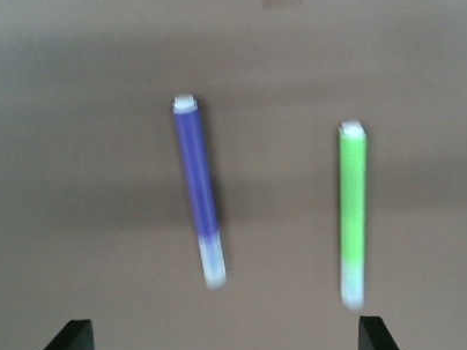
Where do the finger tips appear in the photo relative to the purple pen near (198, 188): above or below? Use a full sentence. The finger tips appear below the purple pen near (198, 188) in the photo.
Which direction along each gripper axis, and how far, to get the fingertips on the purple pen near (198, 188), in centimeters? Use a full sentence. Using the gripper's own axes, the move from the fingertips to the purple pen near (198, 188) is 2.9 centimeters to the left, 2.9 centimeters up and 13.7 centimeters forward.
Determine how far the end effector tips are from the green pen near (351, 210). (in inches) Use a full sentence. The gap from the gripper tips to the green pen near (351, 210) is around 6.3 inches.
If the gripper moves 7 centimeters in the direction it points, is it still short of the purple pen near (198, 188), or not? Yes.
